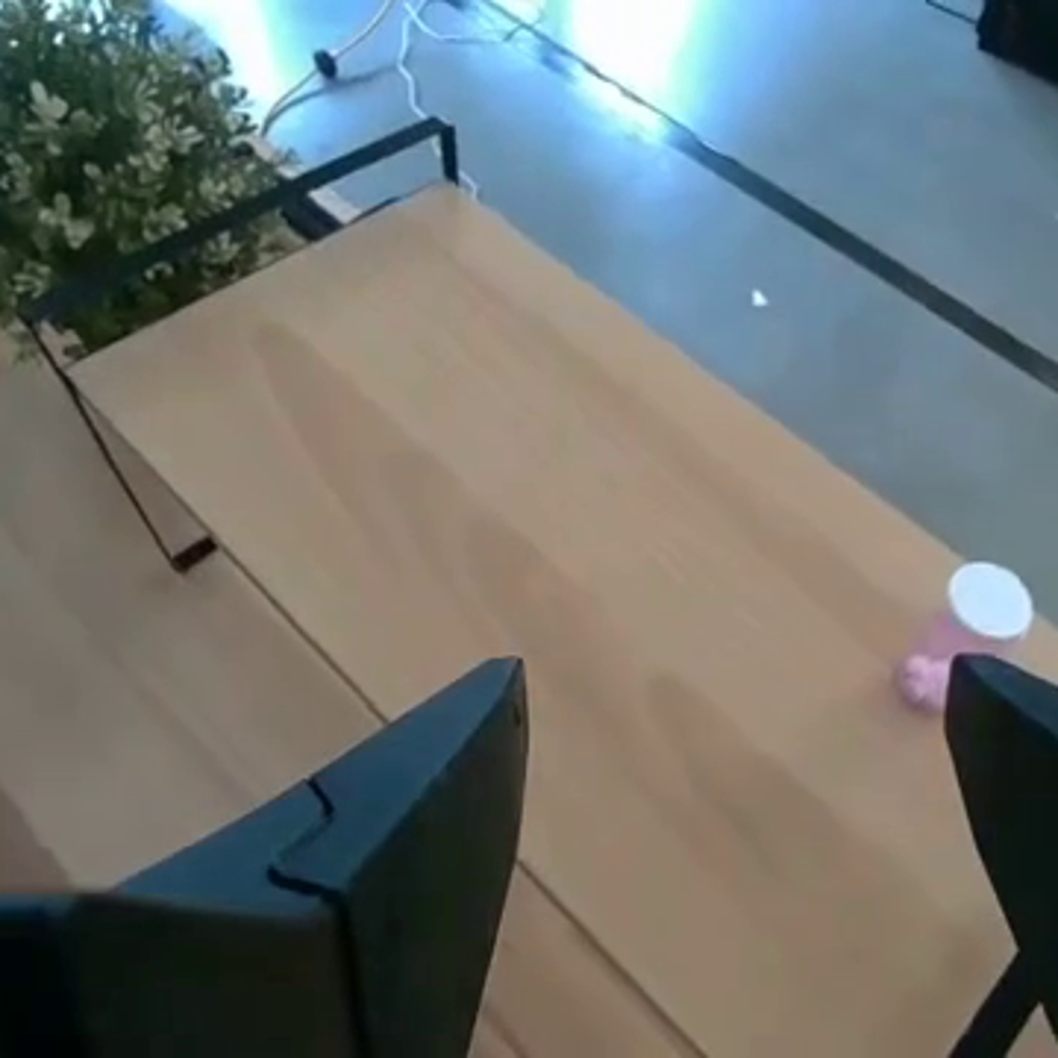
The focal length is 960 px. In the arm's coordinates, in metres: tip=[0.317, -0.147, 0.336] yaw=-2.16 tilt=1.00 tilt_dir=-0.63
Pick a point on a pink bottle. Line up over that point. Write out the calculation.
Pink bottle: pixel (985, 615)
Where the gripper would land: (653, 1017)
Error right in the picture ~ 0.094 m
Error up in the picture ~ 0.099 m
Picture right, in the arm's axes = (cos(yaw), sin(yaw)) = (cos(-2.16), sin(-2.16)) = (-0.556, -0.831)
Picture up, in the arm's axes = (-sin(yaw), cos(yaw)) = (0.831, -0.556)
Move = error right * picture right + error up * picture up = 0.094 * (-0.556, -0.831) + 0.099 * (0.831, -0.556) = (0.030, -0.133) m
Goal = tip + move = (0.317, -0.147) + (0.030, -0.133) = (0.347, -0.280) m
Distance to move = sqrt(0.030**2 + (-0.133)**2) = 0.136 m
Lined up before the move (within 0.02 m)? 0.136 >= 0.02, so no
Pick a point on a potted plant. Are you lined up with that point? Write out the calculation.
Potted plant: pixel (51, 130)
Where the gripper would land: (653, 1017)
Error right in the picture ~ -0.266 m
Error up in the picture ~ 0.328 m
Picture right, in the arm's axes = (cos(yaw), sin(yaw)) = (cos(-2.16), sin(-2.16)) = (-0.556, -0.831)
Picture up, in the arm's axes = (-sin(yaw), cos(yaw)) = (0.831, -0.556)
Move = error right * picture right + error up * picture up = -0.266 * (-0.556, -0.831) + 0.328 * (0.831, -0.556) = (0.420, 0.039) m
Goal = tip + move = (0.317, -0.147) + (0.420, 0.039) = (0.737, -0.108) m
Distance to move = sqrt(0.420**2 + 0.039**2) = 0.422 m
Lined up (within 0.02 m)? 0.422 >= 0.02, so no
